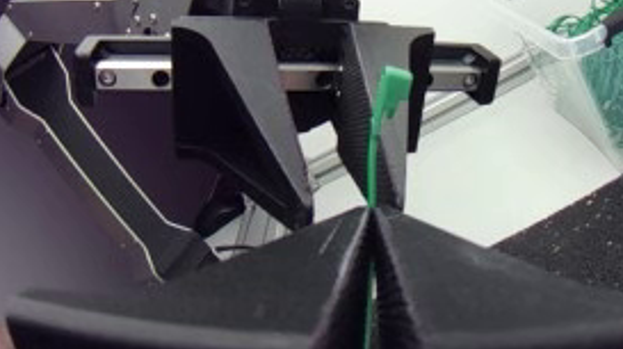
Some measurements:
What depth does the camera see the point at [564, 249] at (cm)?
43.5 cm
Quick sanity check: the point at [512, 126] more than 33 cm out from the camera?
yes
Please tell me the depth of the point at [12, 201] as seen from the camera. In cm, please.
149.8 cm
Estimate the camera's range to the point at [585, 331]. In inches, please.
1.5 in
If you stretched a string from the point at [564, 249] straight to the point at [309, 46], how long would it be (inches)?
14.0 in
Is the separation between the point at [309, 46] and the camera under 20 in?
yes
